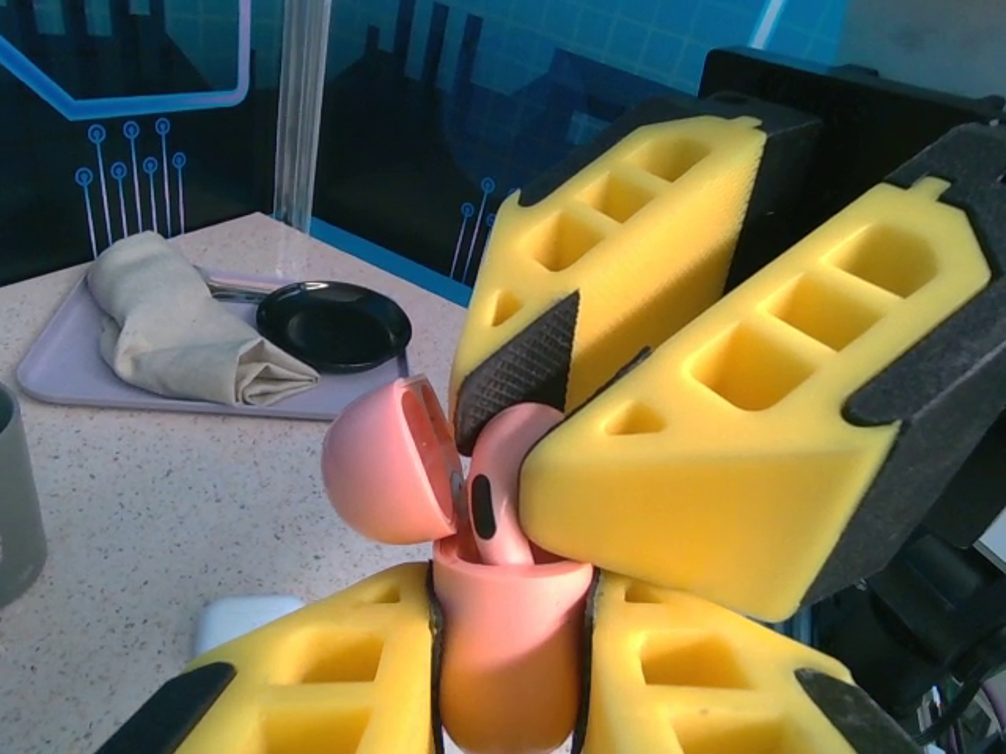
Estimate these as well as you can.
Input: Quick one: the salmon-pink charging case located at column 393, row 475 narrower than 0.75 centimeters?
[A] No [B] Yes
Output: A
Input: With the camera as the reference point, is the salmon-pink charging case located at column 393, row 475 farther or closer than the black dish located at column 343, row 329?
[A] farther [B] closer
Output: B
Input: in the photo, does the salmon-pink charging case located at column 393, row 475 have to go down or up to get to the black dish located at column 343, row 329?
[A] down [B] up
Output: B
Input: In which horizontal direction must the black dish located at column 343, row 329 be translated to be centred in the frame?
[A] right [B] left
Output: A
